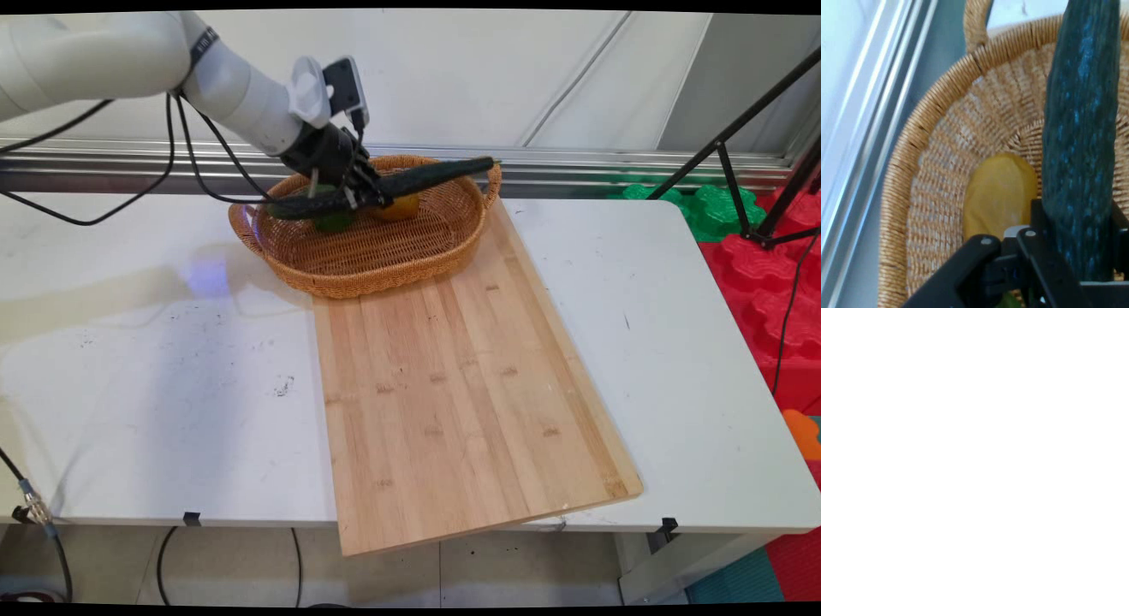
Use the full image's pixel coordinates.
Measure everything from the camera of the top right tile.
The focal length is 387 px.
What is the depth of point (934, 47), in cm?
60.0
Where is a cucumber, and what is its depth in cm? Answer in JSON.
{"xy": [1084, 128], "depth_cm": 14.9}
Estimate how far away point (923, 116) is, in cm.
30.1
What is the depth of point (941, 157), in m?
0.323
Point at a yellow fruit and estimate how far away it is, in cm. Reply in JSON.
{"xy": [997, 196], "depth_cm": 26.7}
